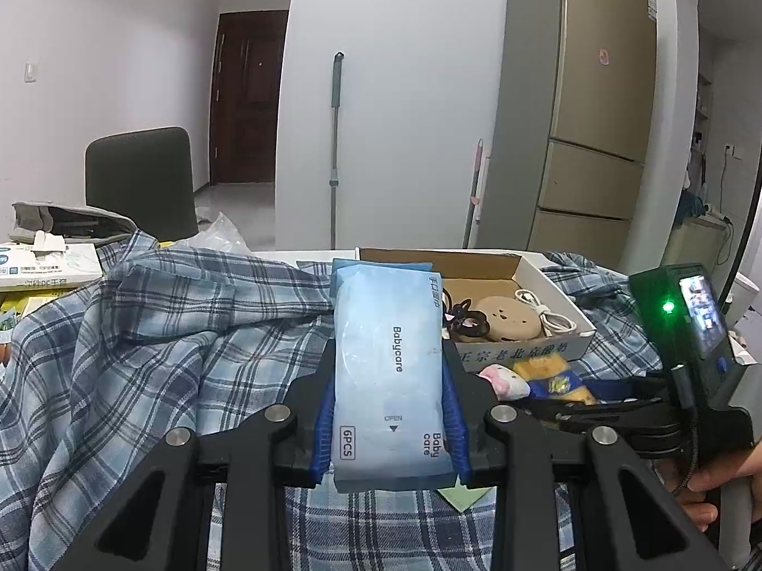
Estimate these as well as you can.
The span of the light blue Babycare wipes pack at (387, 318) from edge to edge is 32 mm.
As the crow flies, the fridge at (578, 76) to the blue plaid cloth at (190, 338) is 1241 mm.
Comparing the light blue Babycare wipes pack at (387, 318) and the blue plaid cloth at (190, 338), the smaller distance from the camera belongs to the light blue Babycare wipes pack.
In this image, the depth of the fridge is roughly 898 mm.
